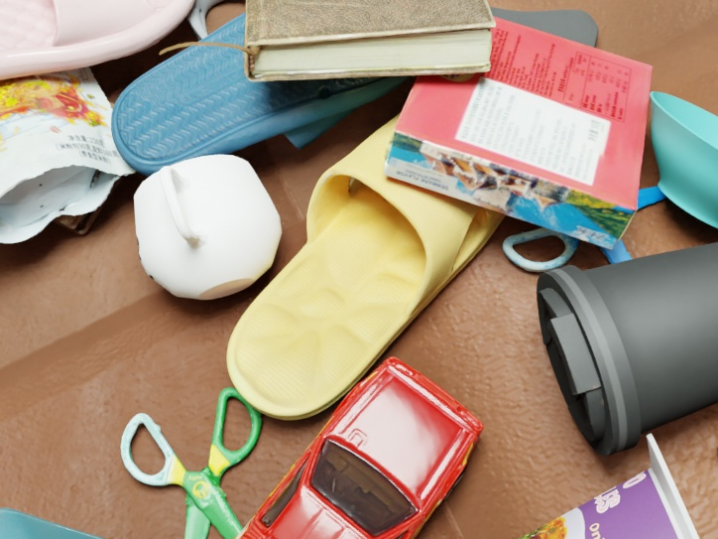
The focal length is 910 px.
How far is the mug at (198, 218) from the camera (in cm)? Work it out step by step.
Edge pixels: (134, 225), (281, 225)
Real size across the view ≈ 9.0 cm
Size in pixels = 281 − 134 = 147 px
Depth = focal length × real size ÷ size in pixels = 910 × 9.0 ÷ 147 = 55.7 cm
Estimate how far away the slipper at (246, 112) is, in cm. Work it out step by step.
Edge pixels: (111, 131), (403, 78)
Real size across the view ≈ 19.9 cm
Size in pixels = √((403 − 111)² + (131 − 78)²) = 297 px
Depth = focal length × real size ÷ size in pixels = 910 × 19.9 ÷ 297 = 61.0 cm
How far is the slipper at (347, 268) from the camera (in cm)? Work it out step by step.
Edge pixels: (444, 196), (249, 403)
Real size across the view ≈ 17.8 cm
Size in pixels = √((444 − 249)² + (403 − 196)²) = 284 px
Depth = focal length × real size ÷ size in pixels = 910 × 17.8 ÷ 284 = 57.0 cm
